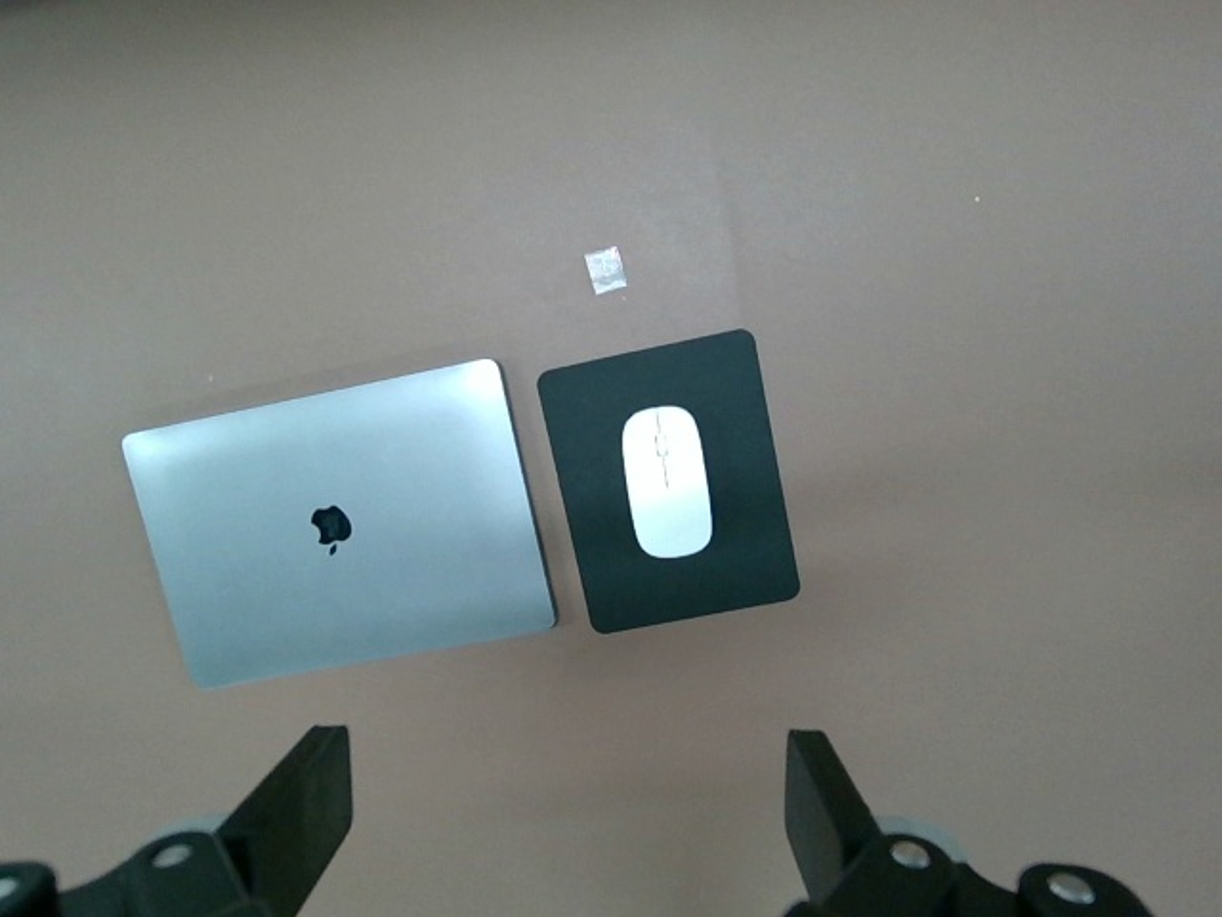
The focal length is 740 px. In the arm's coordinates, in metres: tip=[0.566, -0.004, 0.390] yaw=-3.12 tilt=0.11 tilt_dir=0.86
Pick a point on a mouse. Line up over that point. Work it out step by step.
Mouse: pixel (669, 480)
Where the gripper would land: (642, 460)
Gap right in the image ≈ 0.020 m
Gap up in the image ≈ -0.014 m
Image right, in the arm's axes = (cos(yaw), sin(yaw)) = (cos(-3.12), sin(-3.12)) = (-1.000, -0.022)
Image up, in the arm's axes = (-sin(yaw), cos(yaw)) = (0.022, -1.000)
Move = gap right * image right + gap up * image up = 0.020 * (-1.000, -0.022) + (-0.014) * (0.022, -1.000) = (-0.020, 0.014) m
New position = tip + move = (0.566, -0.004) + (-0.020, 0.014) = (0.546, 0.010) m
Length of the move = sqrt((-0.020)^2 + 0.014^2) = 0.024 m
Lined up already (within 0.02 m)? 0.024 >= 0.02, so no
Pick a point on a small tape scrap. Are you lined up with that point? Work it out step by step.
Small tape scrap: pixel (606, 270)
Where the gripper would land: (642, 460)
Gap right in the image ≈ -0.025 m
Gap up in the image ≈ 0.140 m
Image right, in the arm's axes = (cos(yaw), sin(yaw)) = (cos(-3.12), sin(-3.12)) = (-1.000, -0.022)
Image up, in the arm's axes = (-sin(yaw), cos(yaw)) = (0.022, -1.000)
Move = gap right * image right + gap up * image up = -0.025 * (-1.000, -0.022) + 0.140 * (0.022, -1.000) = (0.028, -0.139) m
New position = tip + move = (0.566, -0.004) + (0.028, -0.139) = (0.594, -0.143) m
Length of the move = sqrt(0.028^2 + (-0.139)^2) = 0.142 m
Lined up (within 0.02 m)? 0.142 >= 0.02, so no
